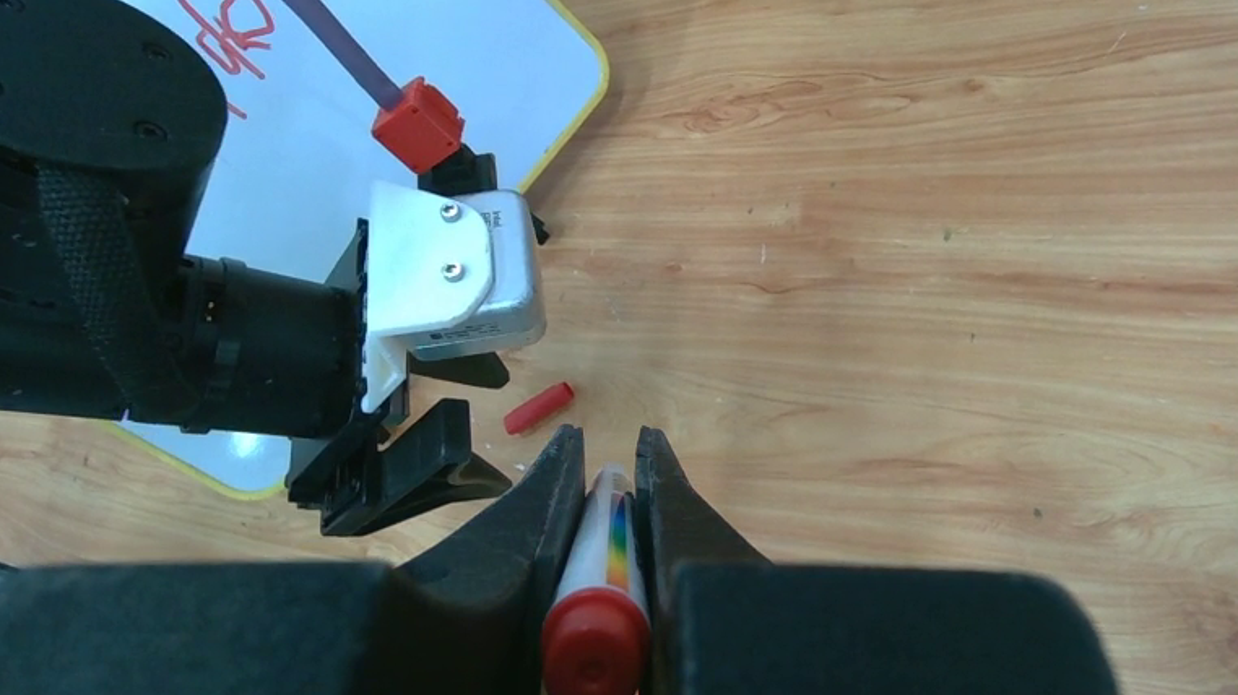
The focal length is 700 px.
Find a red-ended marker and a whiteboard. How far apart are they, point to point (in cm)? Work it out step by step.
Red-ended marker: pixel (546, 405), depth ≈ 38.7 cm
Whiteboard: pixel (470, 28), depth ≈ 39.6 cm
Offset across the image ≈ 21.8 cm
Depth offset = 39.6 - 38.7 = 0.9 cm
Distance = √(offset across the image² + depth offset²) = √(21.8² + 0.9²) = 21.8 cm
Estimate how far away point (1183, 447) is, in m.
0.275
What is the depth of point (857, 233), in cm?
36.0
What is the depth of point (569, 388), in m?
0.388
